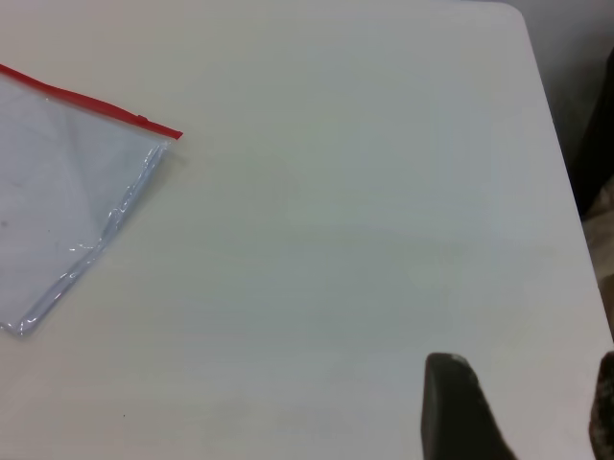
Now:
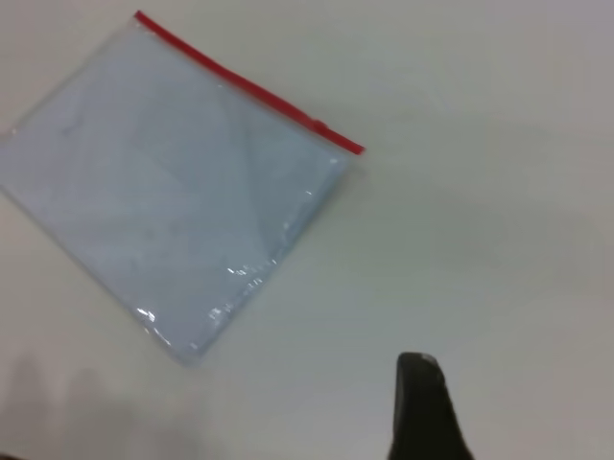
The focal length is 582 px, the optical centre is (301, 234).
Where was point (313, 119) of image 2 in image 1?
[133, 115]
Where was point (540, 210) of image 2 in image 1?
[332, 170]
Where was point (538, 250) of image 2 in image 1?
[333, 199]
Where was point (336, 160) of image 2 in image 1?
[157, 146]
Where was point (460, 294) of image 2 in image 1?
[276, 240]
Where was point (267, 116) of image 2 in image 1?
[89, 117]
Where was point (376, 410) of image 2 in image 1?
[212, 344]
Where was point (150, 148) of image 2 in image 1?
out of view
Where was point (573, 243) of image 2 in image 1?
[359, 191]
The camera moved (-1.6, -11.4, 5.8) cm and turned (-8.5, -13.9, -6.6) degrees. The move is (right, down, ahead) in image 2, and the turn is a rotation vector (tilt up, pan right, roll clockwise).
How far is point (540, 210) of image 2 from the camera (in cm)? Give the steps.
Match in image 1: (332, 170)
Lens distortion: small
Without the rotation = (332, 170) rotated by (8.5, 13.9, 6.6) degrees = (494, 88)
Disparity in y = 88 − 210 = -122 px
Pixels from centre = 88 − 234 = -146 px
Depth = (focal length × move down − pixels from centre × move ahead) / disparity = (582 × (-11.4) − (-146) × 5.8) / (-122) = (-6634.8 − (-846.8)) / (-122) = -5788 / (-122) = 47.4 cm
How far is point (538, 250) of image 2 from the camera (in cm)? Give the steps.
Match in image 1: (333, 199)
Lens distortion: small
Without the rotation = (333, 199) rotated by (8.5, 13.9, 6.6) degrees = (491, 120)
Disparity in y = 120 − 250 = -130 px
Pixels from centre = 120 − 234 = -114 px
Depth = (focal length × move down − pixels from centre × move ahead) / disparity = (582 × (-11.4) − (-114) × 5.8) / (-130) = (-6634.8 − (-661.2)) / (-130) = -5973.6 / (-130) = 46.0 cm
